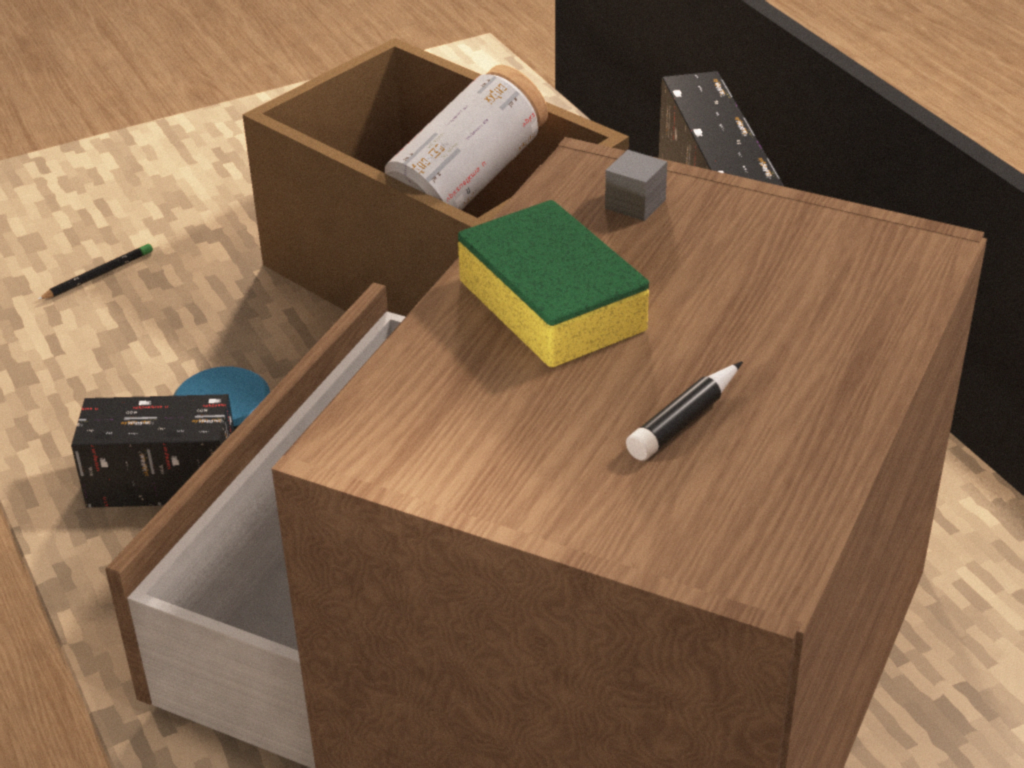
Please identify which of the sponge at pixel <553, 282> and the pencil at pixel <97, 271> is nearest the camera.
That would be the sponge.
Please identify which of the box at pixel <146, 445> and pixel <576, 198> is nearest the camera.
That would be pixel <576, 198>.
Please identify which of the marker at pixel <679, 413> and pixel <501, 93> is nearest the camera.
That would be the marker at pixel <679, 413>.
Please identify which of pixel <19, 112> and pixel <241, 469> is nearest the camera.
That would be pixel <241, 469>.
